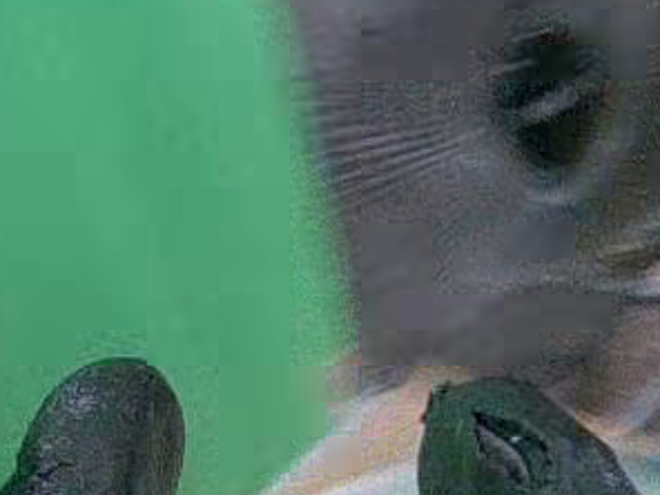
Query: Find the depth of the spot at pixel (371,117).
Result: 567 mm
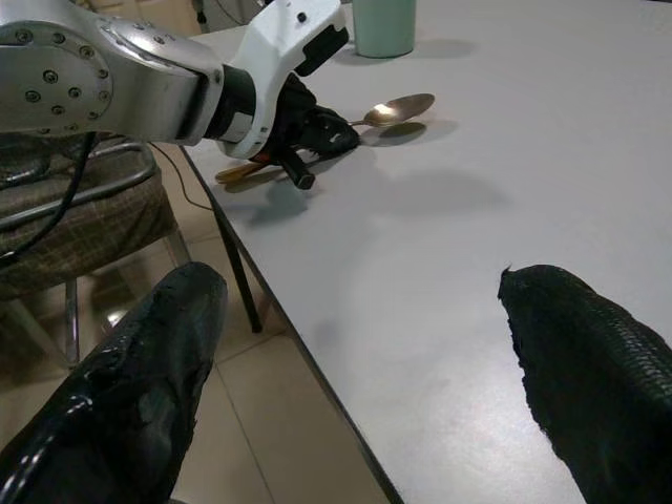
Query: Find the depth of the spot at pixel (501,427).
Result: 177 mm
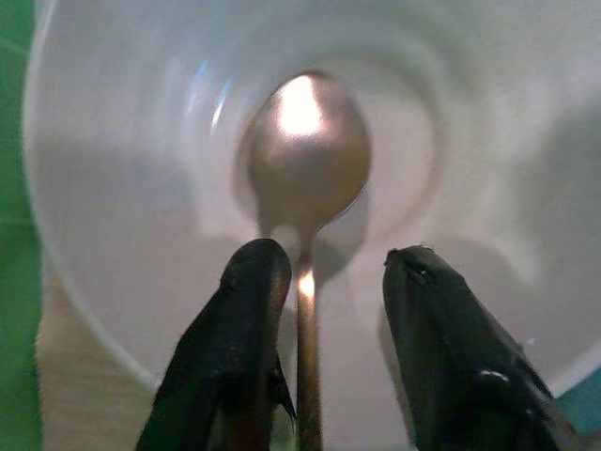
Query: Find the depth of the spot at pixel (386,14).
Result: 128 mm
